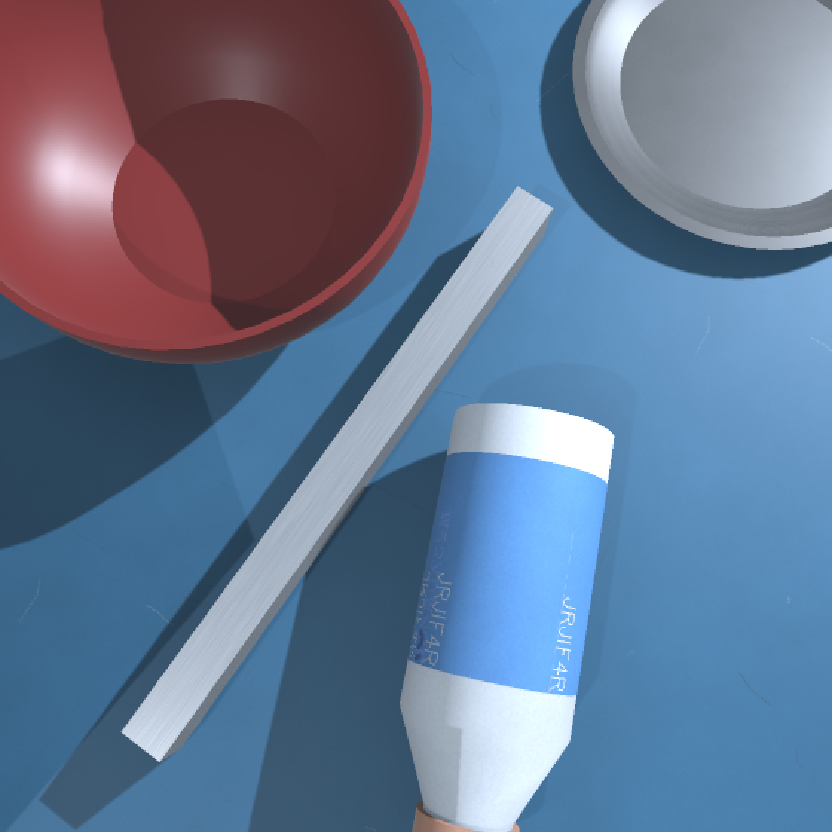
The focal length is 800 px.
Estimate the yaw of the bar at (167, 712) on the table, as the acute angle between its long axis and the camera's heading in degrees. 34
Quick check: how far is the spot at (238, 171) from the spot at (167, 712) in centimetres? 19
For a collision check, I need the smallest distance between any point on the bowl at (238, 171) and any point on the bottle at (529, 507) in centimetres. 5
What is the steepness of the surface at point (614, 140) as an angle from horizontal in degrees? 27
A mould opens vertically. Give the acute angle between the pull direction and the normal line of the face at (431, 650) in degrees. 50
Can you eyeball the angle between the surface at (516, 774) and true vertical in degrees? 54
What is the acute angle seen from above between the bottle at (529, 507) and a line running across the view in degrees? 79
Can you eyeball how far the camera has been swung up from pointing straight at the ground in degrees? 13
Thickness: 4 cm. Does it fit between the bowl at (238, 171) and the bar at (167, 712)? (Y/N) N.
